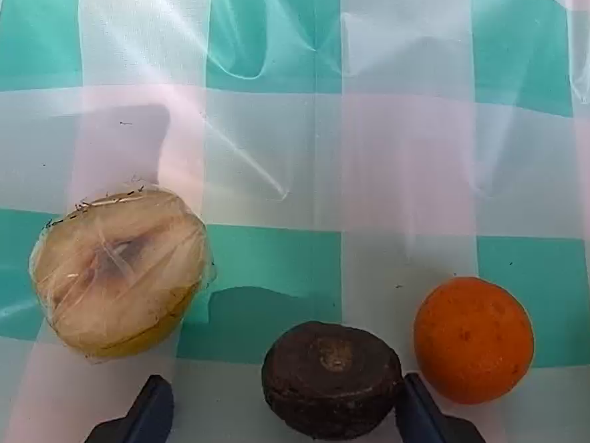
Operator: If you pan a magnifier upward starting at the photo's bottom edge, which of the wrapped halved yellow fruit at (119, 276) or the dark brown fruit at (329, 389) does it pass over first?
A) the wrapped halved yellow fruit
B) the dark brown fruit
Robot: B
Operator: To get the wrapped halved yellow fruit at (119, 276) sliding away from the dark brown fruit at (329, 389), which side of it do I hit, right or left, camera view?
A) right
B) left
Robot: A
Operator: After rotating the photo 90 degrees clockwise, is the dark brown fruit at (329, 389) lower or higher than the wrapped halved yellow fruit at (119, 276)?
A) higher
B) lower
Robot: B
